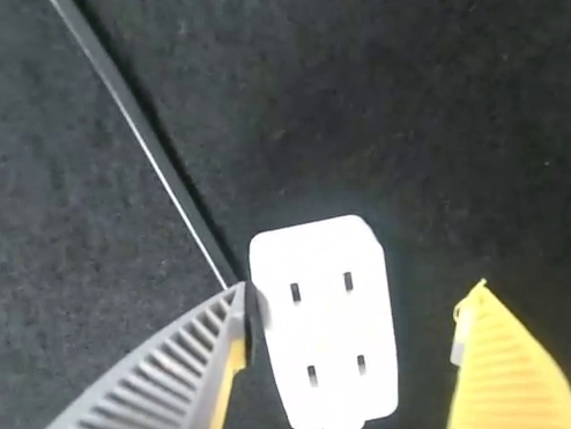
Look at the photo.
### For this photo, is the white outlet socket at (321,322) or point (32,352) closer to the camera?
the white outlet socket at (321,322)

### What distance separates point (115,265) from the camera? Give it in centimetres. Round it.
14cm

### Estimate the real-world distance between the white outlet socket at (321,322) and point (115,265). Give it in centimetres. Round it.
6cm

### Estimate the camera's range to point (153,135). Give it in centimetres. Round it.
13cm

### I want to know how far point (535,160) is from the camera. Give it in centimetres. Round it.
14cm

